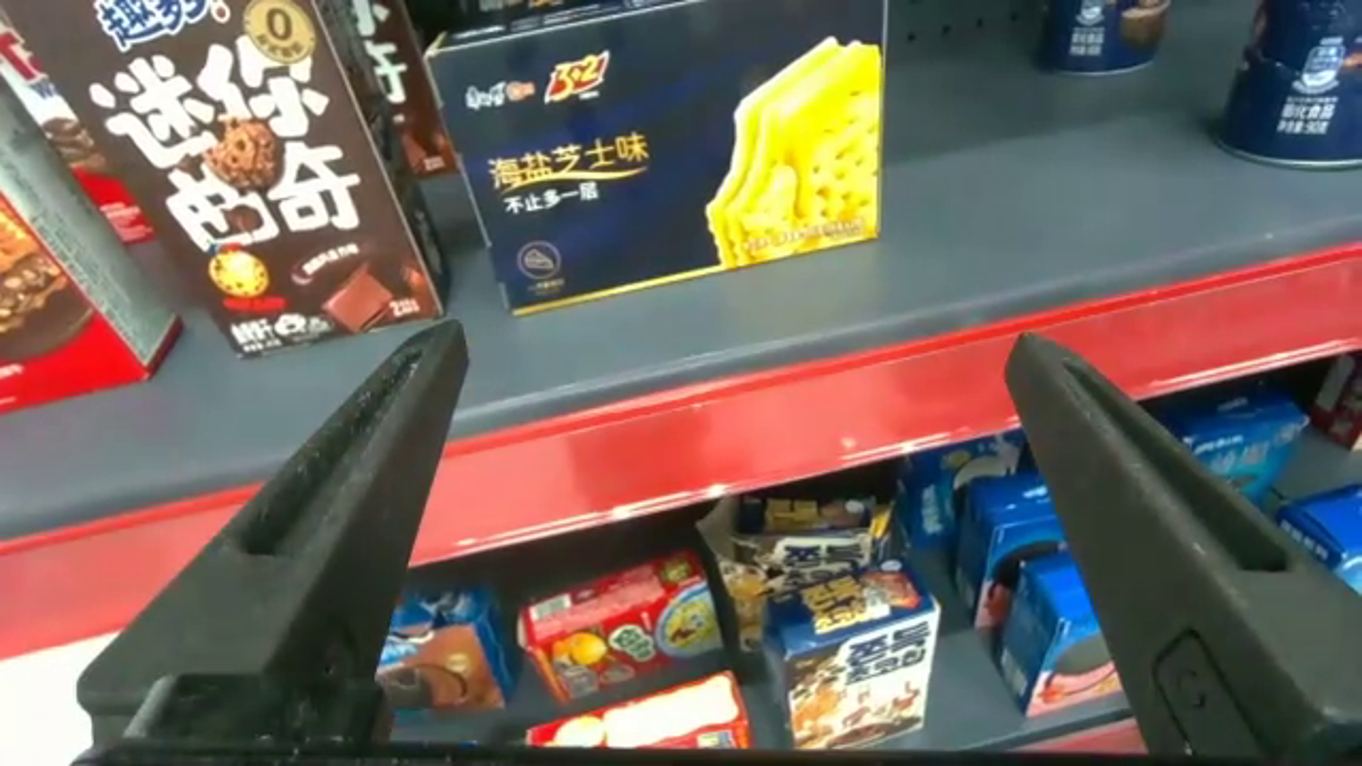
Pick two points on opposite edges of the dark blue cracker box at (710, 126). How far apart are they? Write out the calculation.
Actual span ≈ 15.3 cm
Edges: (466, 178), (883, 90)
Apparent span = √((883 − 466)² + (178 − 90)²) = 426 px
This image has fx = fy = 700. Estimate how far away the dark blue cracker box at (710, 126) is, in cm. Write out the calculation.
Distance from the camera = focal length × actual span / apparent span = 700 × 15.3 / 426 = 25.1 cm
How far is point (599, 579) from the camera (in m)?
0.601
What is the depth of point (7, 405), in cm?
28.8
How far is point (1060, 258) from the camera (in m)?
0.271
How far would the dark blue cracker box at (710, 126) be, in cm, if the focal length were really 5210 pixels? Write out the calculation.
Distance from the camera = focal length × actual span / apparent span = 5210 × 15.3 / 426 = 187.1 cm
